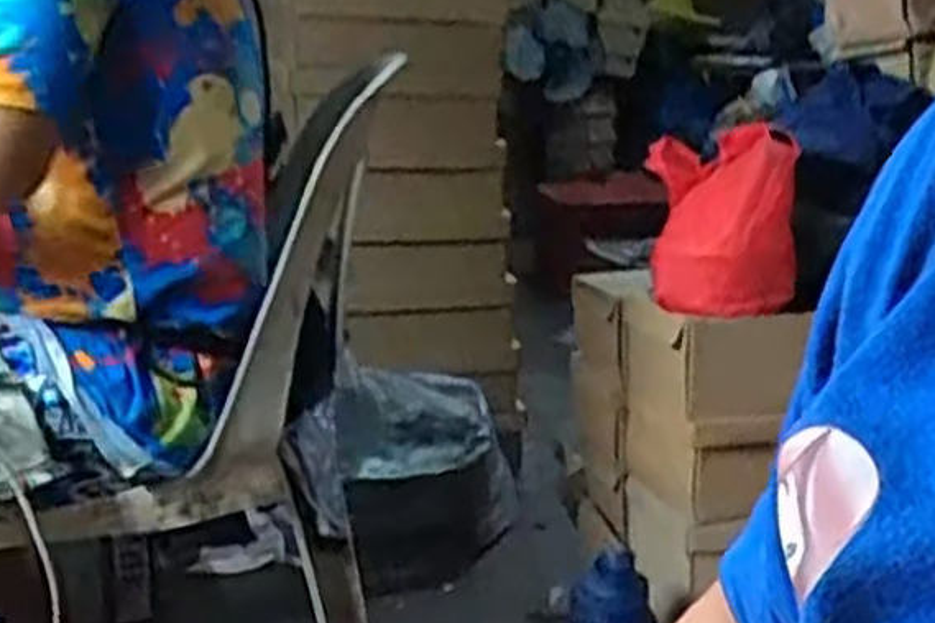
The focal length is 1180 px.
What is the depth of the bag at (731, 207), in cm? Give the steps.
Edges: (738, 125), (738, 318)
Physical span ≈ 19.5 cm
Span in the image = 318 − 125 = 193 px
Distance = focal length × physical span / span in the image = 1180 × 19.5 / 193 = 119.2 cm
